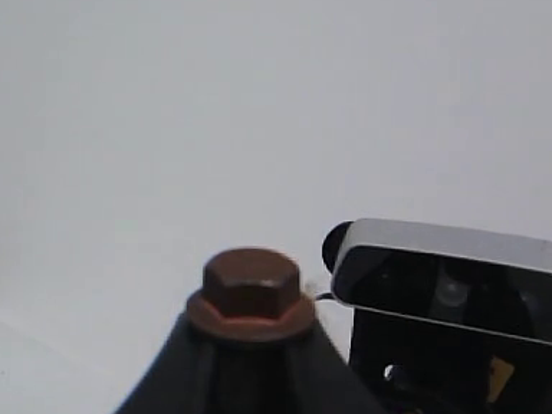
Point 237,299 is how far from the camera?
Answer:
108 millimetres.
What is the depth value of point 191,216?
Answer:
702 millimetres.
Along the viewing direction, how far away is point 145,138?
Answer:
692 millimetres.
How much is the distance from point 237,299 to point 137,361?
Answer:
697 millimetres.
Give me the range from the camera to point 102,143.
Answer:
707 millimetres.
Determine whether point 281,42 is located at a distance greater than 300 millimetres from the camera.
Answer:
Yep.
